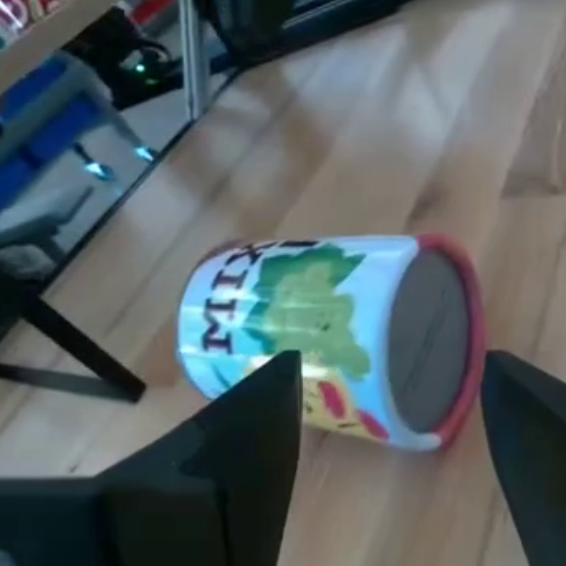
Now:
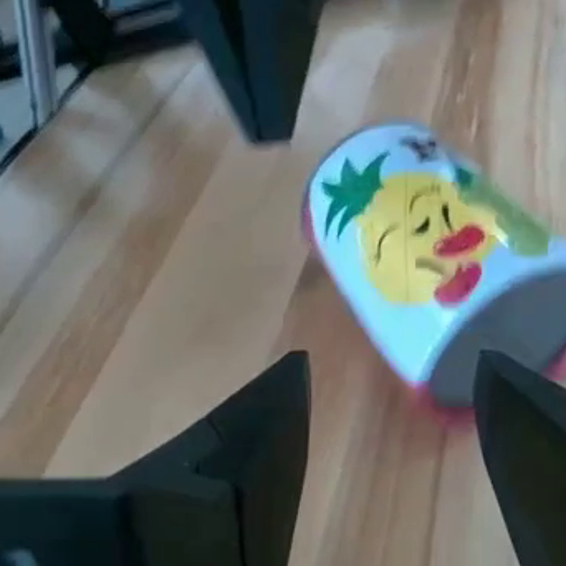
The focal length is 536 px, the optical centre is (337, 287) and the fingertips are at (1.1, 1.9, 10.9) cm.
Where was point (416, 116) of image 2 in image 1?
[529, 76]
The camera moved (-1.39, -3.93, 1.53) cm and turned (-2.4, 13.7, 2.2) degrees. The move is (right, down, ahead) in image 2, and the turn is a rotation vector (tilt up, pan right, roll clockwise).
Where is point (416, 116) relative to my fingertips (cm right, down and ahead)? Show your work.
In image 1: (529, 76)
Lens distortion: small
With the camera's turn undone = (529, 76) rotated by (2.4, -13.7, -2.2) degrees = (387, 57)
Shift in y = 57 - 116 = -59 px
Pixels from centre = 57 - 287 = -230 px
Depth = (focal length * move down - pixels from centre * move ahead) / shift = (536 * (-3.93) - (-230) * 1.53) / (-59) = (-2106.48 - (-351.9)) / (-59) = -1754.58 / (-59) = 29.7 cm
Right of the camera = (x - centre x) * depth / focal length = (416 - 337) * 29.7 / 536 = 4.4 cm
Down from the camera = (y - centre y) * depth / focal length = (116 - 287) * 29.7 / 536 = -9.5 cm
Offset = (right, down, depth) - fingertips = (4.4, -9.5, 29.7) - (1.1, 1.9, 10.9) = (3.3, -11.4, 18.8) cm
Would the fingertips close on that exact spot? no
